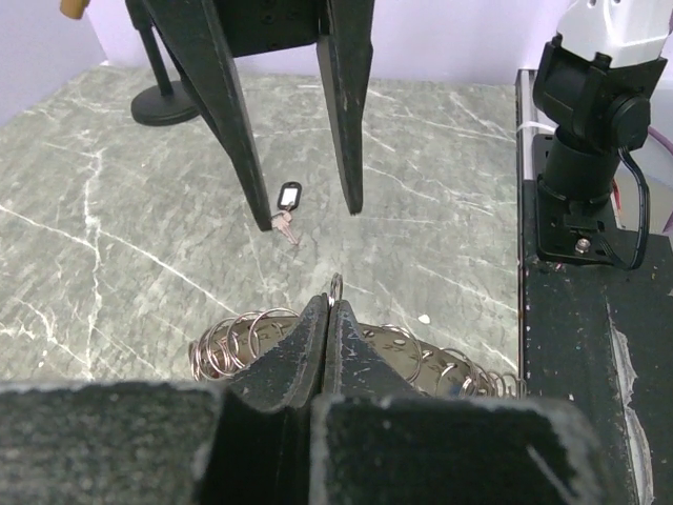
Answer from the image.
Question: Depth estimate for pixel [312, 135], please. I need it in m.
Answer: 0.576 m

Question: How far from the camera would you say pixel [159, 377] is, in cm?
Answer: 34.6 cm

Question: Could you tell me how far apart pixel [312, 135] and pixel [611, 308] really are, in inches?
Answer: 15.2 in

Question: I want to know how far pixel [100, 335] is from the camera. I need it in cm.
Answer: 37.9 cm

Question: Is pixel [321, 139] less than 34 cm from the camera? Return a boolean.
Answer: false

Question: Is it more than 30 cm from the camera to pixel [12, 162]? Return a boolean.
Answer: true

